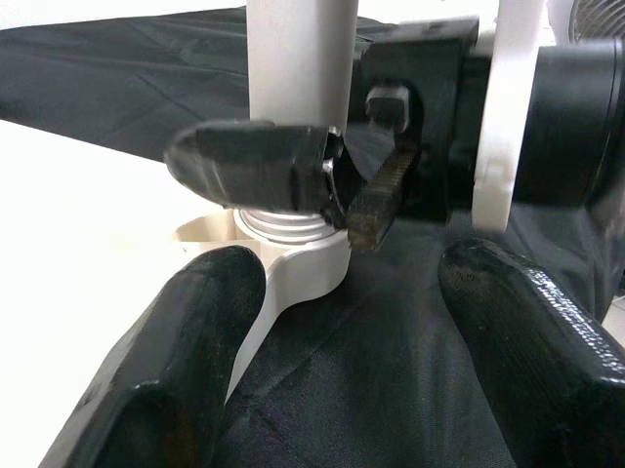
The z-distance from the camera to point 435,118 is 4 in.
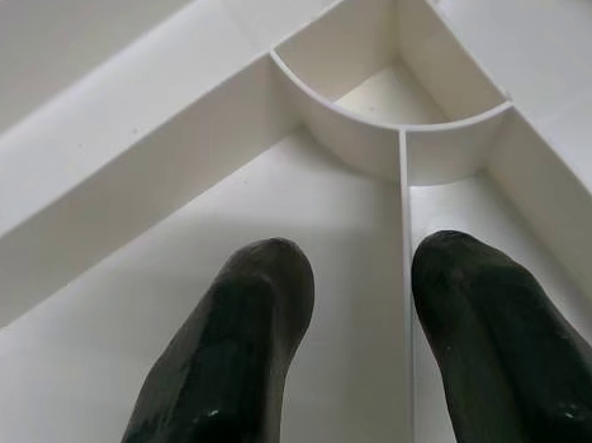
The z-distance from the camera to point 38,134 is 6 in.
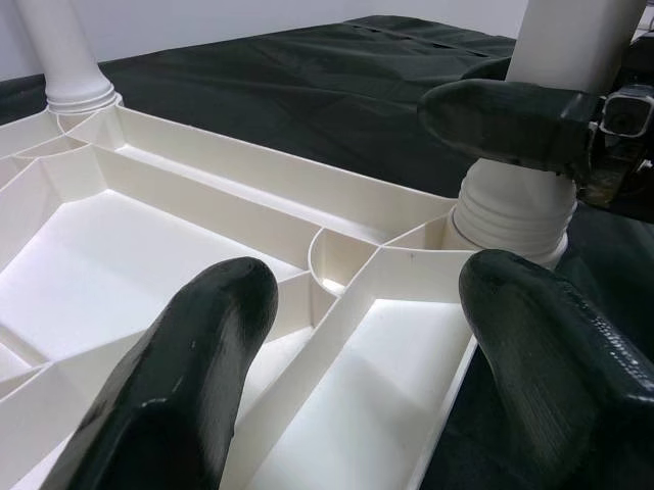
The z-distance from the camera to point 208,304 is 3 in.
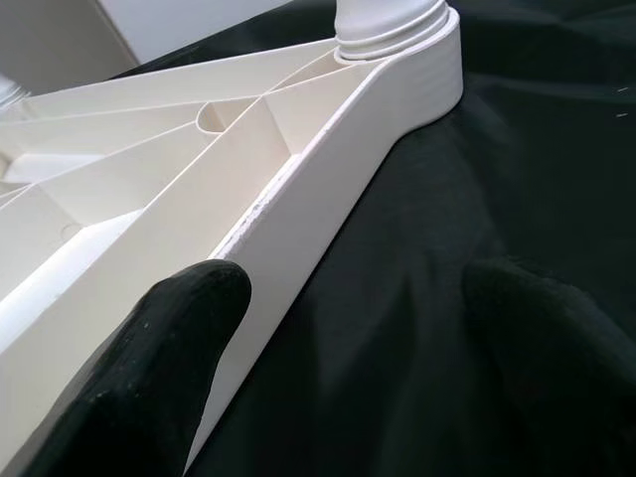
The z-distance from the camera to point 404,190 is 6 in.
